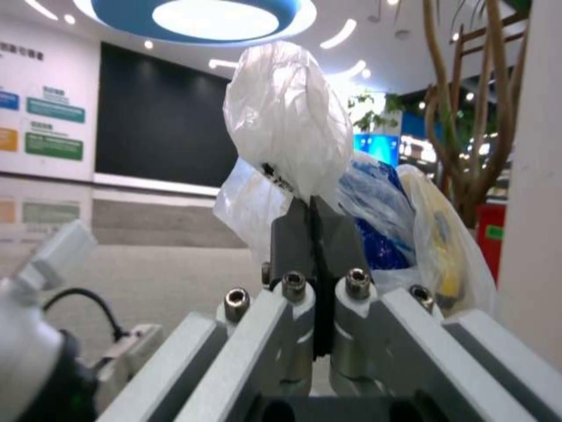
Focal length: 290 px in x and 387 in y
The distance from the camera to the spot at [499, 245] is 113 cm.
The range from the camera to the spot at [502, 255] is 104 cm.
Measured from the camera, the spot at [533, 97] is 97 cm away.
The image puts the spot at [549, 334] at a depth of 91 cm.
In camera coordinates, the spot at [538, 244] has a depth of 94 cm.
